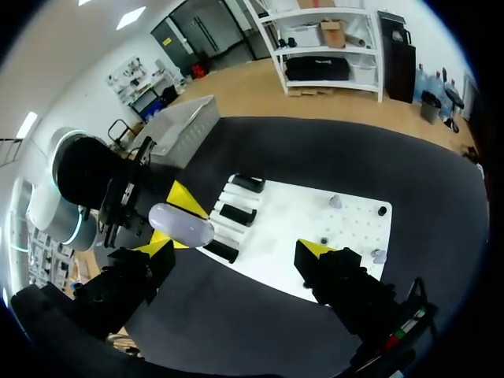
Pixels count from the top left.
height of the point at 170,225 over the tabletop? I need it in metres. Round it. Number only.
0.16
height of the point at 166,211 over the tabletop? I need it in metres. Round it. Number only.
0.16
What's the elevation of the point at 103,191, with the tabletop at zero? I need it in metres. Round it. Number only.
0.19
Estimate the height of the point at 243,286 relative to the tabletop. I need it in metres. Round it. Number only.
0.00
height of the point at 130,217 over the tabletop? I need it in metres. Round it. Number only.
0.16
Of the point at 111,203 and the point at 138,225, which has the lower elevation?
point at 138,225
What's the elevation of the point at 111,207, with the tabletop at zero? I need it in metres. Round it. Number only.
0.18
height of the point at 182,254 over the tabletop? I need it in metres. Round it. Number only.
0.00
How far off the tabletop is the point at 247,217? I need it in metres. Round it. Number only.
0.02
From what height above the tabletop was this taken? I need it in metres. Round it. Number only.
0.24
